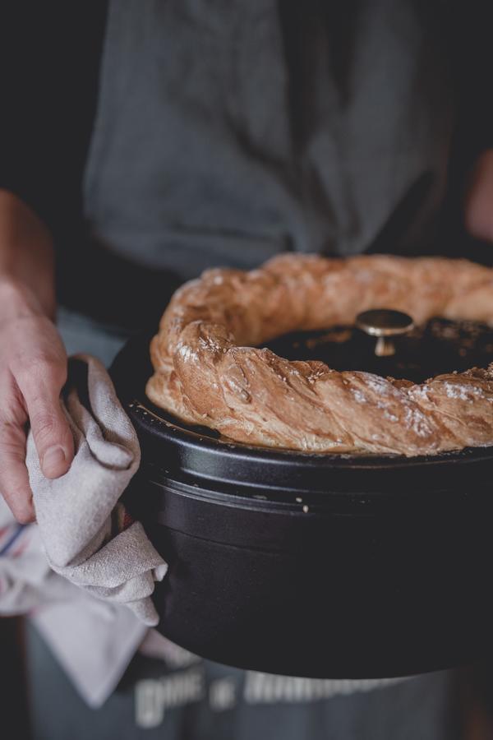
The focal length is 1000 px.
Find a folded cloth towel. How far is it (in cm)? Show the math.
Location: (95, 497)
Opposite edges: (76, 357), (112, 601)
Size in the image = sqrt((112 - 76)^2 + (601 - 357)^2) = 247 px
Real size: about 13.4 cm
Depth = focal length * real size / size in the image = 1000 * 13.4 / 247 = 54.3 cm
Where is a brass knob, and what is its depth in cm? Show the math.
Location: (384, 327)
Opposite edges: (356, 321), (410, 330)
Size in the image = sqrt((410 - 356)^2 + (330 - 321)^2) = 55 px
Real size: about 3.6 cm
Depth = focal length * real size / size in the image = 1000 * 3.6 / 55 = 65.5 cm
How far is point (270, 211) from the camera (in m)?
0.82
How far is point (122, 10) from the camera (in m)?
0.77
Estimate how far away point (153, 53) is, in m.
0.77
